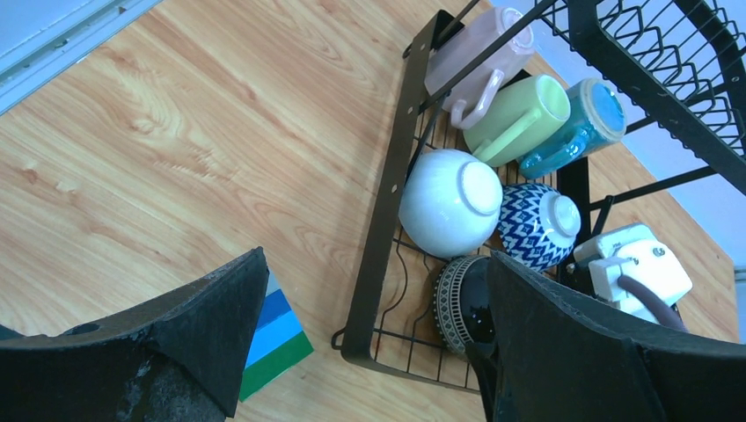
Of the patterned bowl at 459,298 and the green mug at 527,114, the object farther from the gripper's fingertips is the green mug.
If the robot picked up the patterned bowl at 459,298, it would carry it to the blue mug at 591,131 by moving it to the right in the frame.
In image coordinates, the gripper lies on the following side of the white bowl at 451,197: left.
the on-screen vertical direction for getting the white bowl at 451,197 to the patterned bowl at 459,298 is down
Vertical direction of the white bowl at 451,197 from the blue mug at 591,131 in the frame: down
